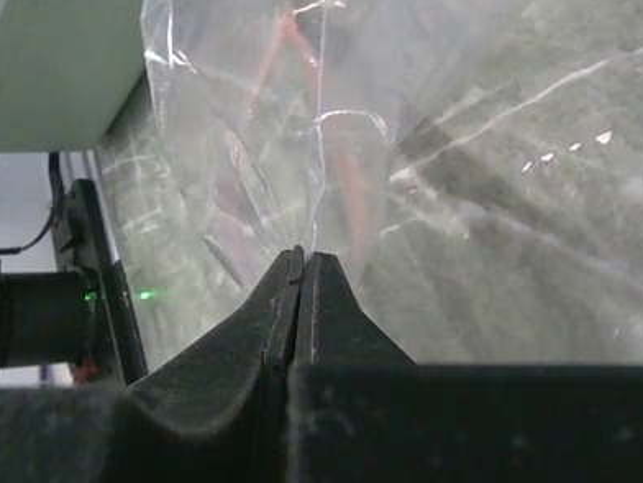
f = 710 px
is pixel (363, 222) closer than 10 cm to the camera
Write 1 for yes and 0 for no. 0
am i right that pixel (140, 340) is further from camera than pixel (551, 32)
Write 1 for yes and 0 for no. 1
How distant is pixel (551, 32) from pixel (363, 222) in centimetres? 11.3
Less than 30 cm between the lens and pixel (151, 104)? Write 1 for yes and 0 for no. 0
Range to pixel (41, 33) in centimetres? 38.9
